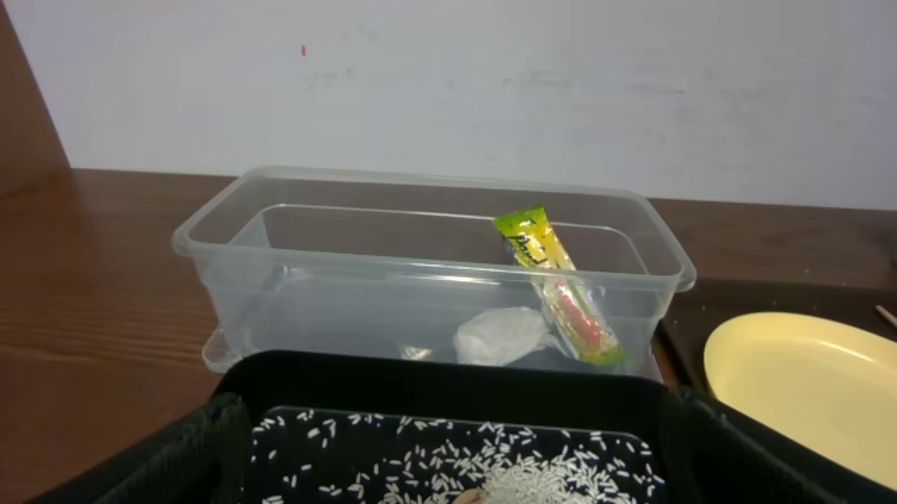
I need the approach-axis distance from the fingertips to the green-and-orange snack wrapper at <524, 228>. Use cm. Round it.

About 25 cm.

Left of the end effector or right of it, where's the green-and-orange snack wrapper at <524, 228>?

Right.

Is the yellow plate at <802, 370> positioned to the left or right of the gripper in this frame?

Right.

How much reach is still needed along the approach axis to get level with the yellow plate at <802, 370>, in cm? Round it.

About 19 cm.

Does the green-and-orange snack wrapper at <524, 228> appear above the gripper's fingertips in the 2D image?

Yes.

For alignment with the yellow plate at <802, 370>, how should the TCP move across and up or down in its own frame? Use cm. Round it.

26 cm right / 15 cm down.

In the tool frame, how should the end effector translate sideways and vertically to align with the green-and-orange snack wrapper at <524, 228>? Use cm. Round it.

6 cm right / 6 cm down.

